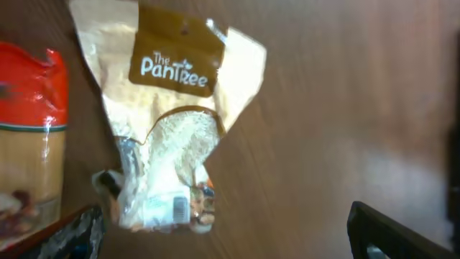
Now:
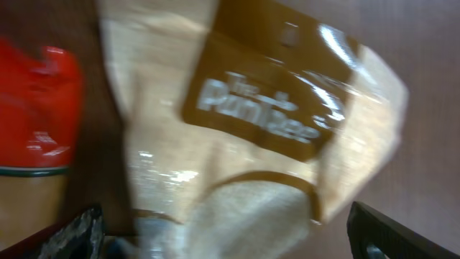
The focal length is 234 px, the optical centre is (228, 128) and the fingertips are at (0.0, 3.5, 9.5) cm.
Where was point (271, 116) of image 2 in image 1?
[180, 73]
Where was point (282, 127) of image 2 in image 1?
[188, 79]
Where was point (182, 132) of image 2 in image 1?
[133, 90]
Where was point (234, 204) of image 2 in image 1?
[171, 127]
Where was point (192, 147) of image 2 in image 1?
[141, 98]
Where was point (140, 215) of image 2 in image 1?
[119, 140]
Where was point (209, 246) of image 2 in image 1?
[162, 156]
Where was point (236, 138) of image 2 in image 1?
[165, 89]
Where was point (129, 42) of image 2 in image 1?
[94, 42]
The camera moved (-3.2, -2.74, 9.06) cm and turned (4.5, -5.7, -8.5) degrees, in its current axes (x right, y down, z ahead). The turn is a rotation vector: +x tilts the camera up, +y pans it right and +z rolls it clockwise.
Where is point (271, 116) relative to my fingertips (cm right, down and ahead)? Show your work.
Same point in image 1: (180, 73)
Lens distortion: small
Corrected for the turn = (180, 73) rotated by (-4.5, 5.7, 8.5) degrees = (211, 88)
Parallax in x = 211 - 271 = -60 px
Pixels from centre = 211 - 228 = -17 px
Depth = (focal length * move right - pixels from centre * move ahead) / parallax = (234 * (-3.2) - (-17) * 9.06) / (-60) = (-748.8 - (-154.02)) / (-60) = -594.78 / (-60) = 9.9 cm
Right of the camera = (x - centre x) * depth / focal length = (271 - 228) * 9.9 / 234 = 1.8 cm
Down from the camera = (y - centre y) * depth / focal length = (116 - 128) * 9.9 / 234 = -0.5 cm
Offset = (right, down, depth) - fingertips = (1.8, -0.5, 9.9) - (0.0, 3.5, 9.5) = (1.8, -4.0, 0.4) cm
Between the fingers? no
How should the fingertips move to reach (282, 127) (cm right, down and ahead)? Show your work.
Same point in image 1: (188, 79)
Lens distortion: small
Corrected for the turn = (188, 79) rotated by (-4.5, 5.7, 8.5) degrees = (218, 95)
Parallax in x = 218 - 282 = -64 px
Pixels from centre = 218 - 228 = -10 px
Depth = (focal length * move right - pixels from centre * move ahead) / parallax = (234 * (-3.2) - (-10) * 9.06) / (-64) = (-748.8 - (-90.6)) / (-64) = -658.2 / (-64) = 10.3 cm
Right of the camera = (x - centre x) * depth / focal length = (282 - 228) * 10.3 / 234 = 2.4 cm
Down from the camera = (y - centre y) * depth / focal length = (127 - 128) * 10.3 / 234 = 0.0 cm
Offset = (right, down, depth) - fingertips = (2.4, 0.0, 10.3) - (0.0, 3.5, 9.5) = (2.4, -3.5, 0.8) cm
Between the fingers? no
